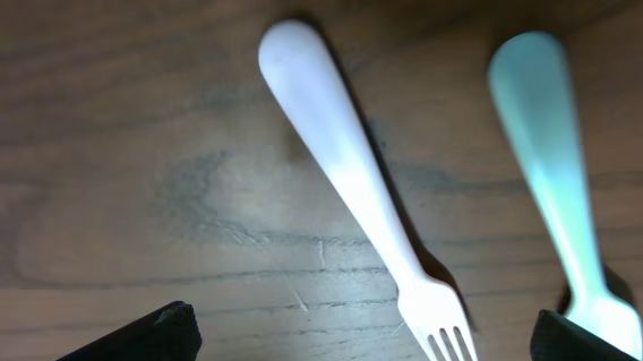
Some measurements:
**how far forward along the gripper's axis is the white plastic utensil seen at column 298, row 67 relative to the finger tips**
Approx. 5.1 cm.

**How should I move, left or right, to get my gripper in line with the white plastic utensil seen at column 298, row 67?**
Left.

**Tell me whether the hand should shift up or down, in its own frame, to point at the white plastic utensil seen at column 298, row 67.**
Up.

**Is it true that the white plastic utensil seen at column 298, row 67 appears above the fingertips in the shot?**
Yes.

